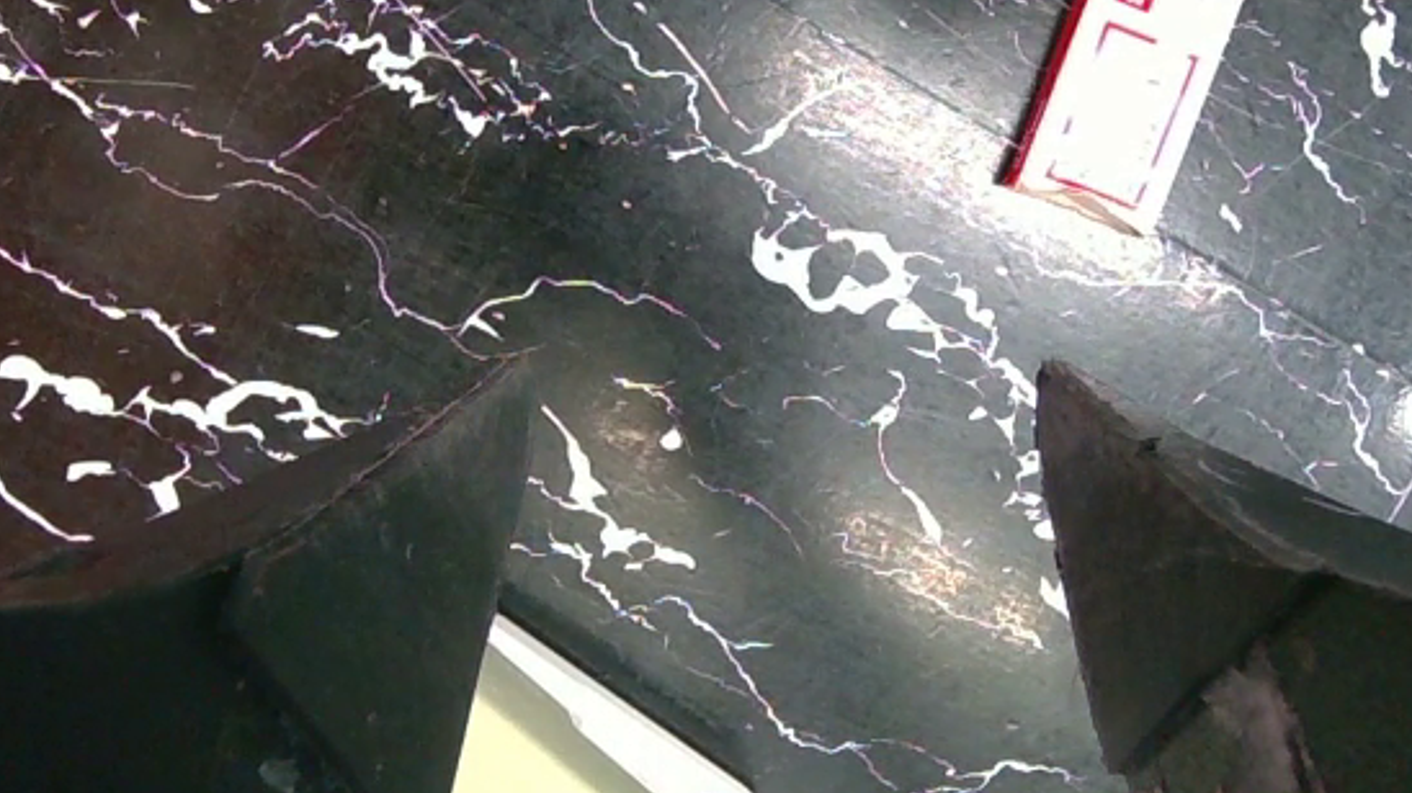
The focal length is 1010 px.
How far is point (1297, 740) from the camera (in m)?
0.073
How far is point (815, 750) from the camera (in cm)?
28.3
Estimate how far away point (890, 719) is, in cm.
28.3
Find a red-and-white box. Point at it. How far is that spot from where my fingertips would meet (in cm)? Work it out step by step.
Where the fingertips would meet: pixel (779, 384), depth ≈ 14.9 cm
Red-and-white box: pixel (1145, 27), depth ≈ 25.5 cm
Ahead = object depth - fingertip depth = 25.5 - 14.9 = 10.6 cm
Right of the fingertips ≈ 9.2 cm
Down from the fingertips ≈ -7.7 cm
Distance = √(ahead² + right² + down²) = √(10.6² + 9.2² + (-7.7)²) = 16.0 cm
